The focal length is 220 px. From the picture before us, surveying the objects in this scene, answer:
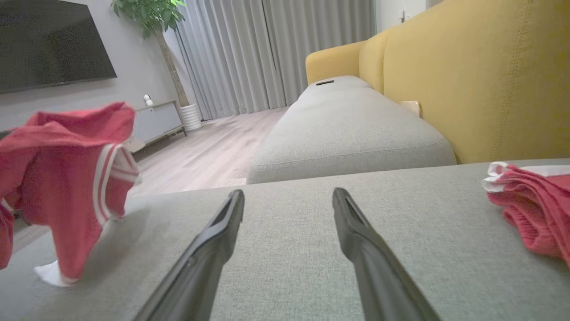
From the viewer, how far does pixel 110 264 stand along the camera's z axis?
0.28m

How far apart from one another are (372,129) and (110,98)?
9.564 feet

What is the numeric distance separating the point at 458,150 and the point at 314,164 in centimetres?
36.7

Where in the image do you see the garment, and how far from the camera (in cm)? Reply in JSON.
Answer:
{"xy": [66, 178], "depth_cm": 23.6}

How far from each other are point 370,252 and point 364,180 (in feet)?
0.96

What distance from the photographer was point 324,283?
189 mm

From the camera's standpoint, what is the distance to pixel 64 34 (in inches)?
74.14

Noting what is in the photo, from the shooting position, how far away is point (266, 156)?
64.0cm

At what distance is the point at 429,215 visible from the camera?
241 millimetres

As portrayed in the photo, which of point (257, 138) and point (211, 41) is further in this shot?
point (211, 41)

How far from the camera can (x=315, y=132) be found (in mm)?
676

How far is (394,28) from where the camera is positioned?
126.7 centimetres

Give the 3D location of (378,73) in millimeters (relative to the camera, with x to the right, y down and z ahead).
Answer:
(619, -693, 1438)

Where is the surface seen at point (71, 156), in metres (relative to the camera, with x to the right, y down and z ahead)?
(-0.240, -0.025, 0.238)

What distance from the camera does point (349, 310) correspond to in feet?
0.55

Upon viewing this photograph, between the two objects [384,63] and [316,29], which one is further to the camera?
[316,29]

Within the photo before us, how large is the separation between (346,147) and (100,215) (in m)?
0.51

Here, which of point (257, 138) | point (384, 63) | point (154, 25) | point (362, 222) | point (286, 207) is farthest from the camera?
point (154, 25)
